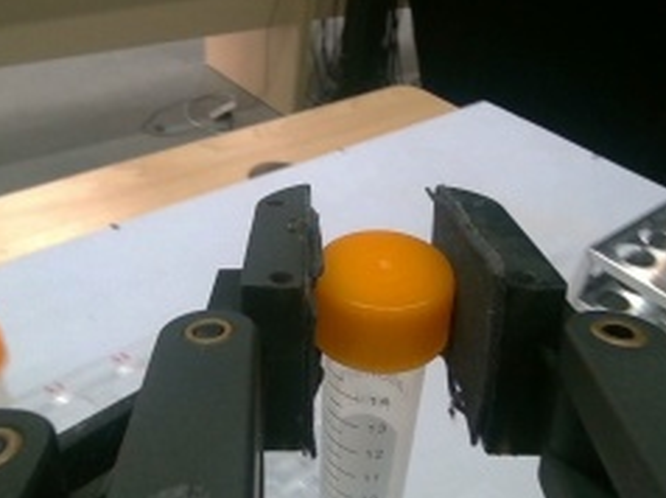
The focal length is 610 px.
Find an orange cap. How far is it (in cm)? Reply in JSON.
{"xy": [387, 283], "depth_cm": 9.4}
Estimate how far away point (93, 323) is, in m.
0.327
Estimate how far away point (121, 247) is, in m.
0.379
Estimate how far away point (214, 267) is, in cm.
37.3
